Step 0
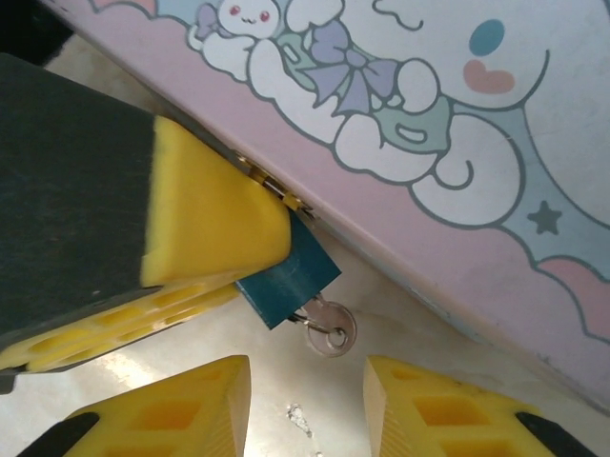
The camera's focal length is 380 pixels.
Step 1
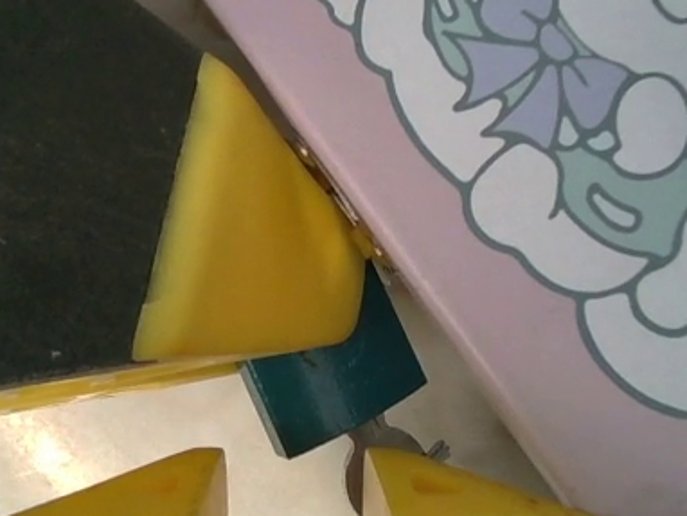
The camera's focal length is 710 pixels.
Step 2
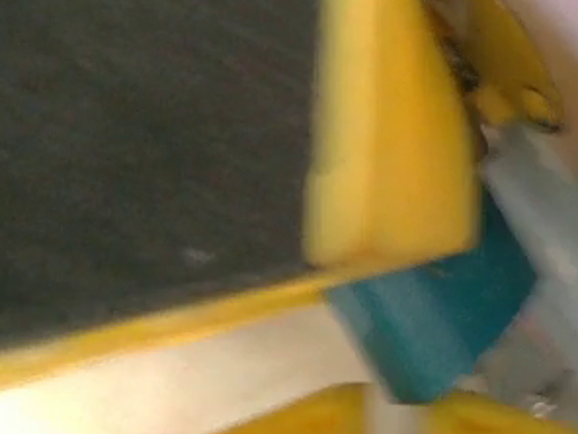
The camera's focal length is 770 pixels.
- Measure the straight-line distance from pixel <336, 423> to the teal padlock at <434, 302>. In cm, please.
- 1.6cm
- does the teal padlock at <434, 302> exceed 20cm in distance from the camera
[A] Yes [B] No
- [B]
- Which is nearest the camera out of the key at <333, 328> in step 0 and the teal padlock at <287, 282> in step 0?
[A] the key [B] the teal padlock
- [B]
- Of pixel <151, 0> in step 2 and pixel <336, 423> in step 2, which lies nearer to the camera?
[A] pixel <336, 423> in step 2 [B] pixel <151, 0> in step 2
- [B]
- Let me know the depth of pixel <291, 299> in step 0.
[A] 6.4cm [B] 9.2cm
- [B]
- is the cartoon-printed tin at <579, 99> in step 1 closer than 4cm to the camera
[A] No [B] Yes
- [A]
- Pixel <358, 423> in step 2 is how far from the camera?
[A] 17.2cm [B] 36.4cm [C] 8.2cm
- [C]
